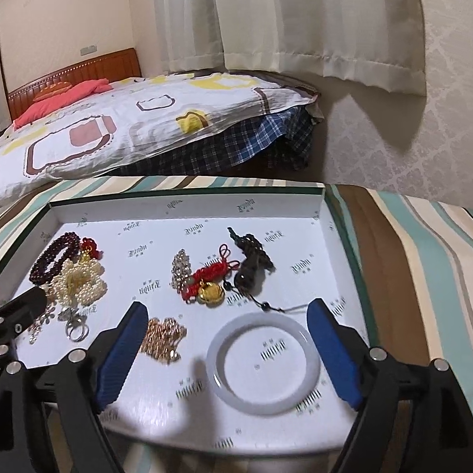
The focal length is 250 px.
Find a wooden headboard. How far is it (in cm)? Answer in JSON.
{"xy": [116, 66], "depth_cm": 181.4}
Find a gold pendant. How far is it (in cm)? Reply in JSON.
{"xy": [210, 293], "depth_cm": 17.7}
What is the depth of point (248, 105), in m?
0.624
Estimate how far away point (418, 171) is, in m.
0.531
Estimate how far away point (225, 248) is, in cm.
21.8
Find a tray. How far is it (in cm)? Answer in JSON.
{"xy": [170, 405], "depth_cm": 12.2}
